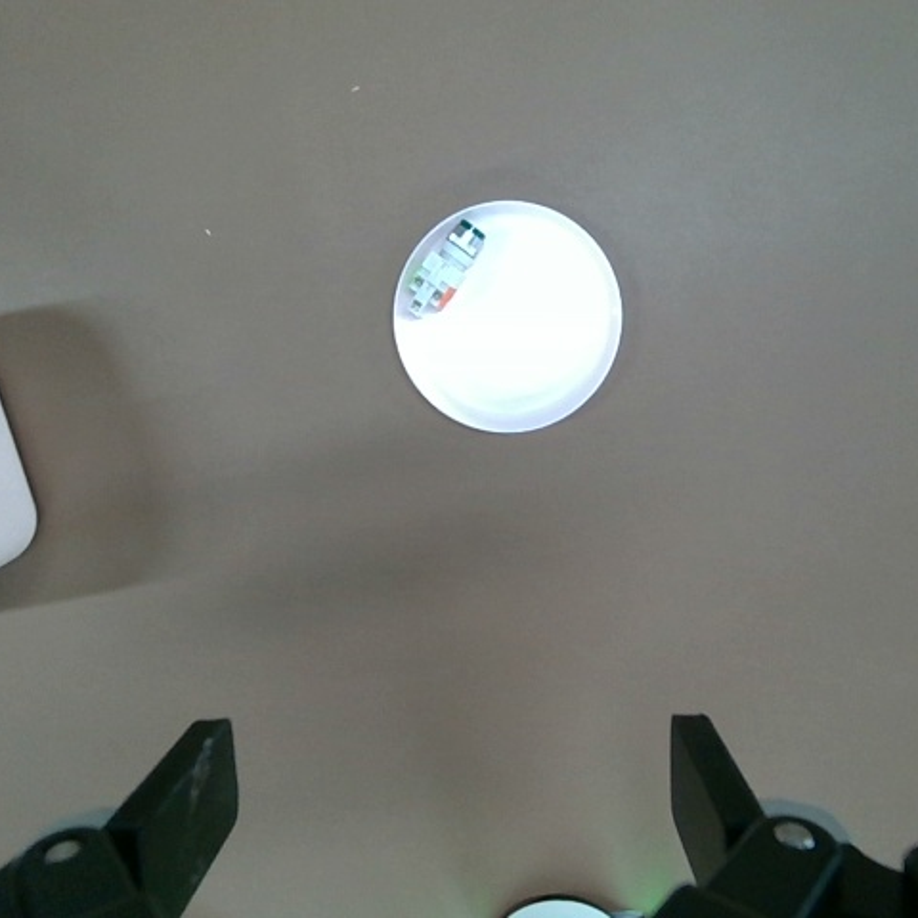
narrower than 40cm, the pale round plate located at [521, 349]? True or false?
true

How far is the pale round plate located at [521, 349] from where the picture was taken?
~61.3cm

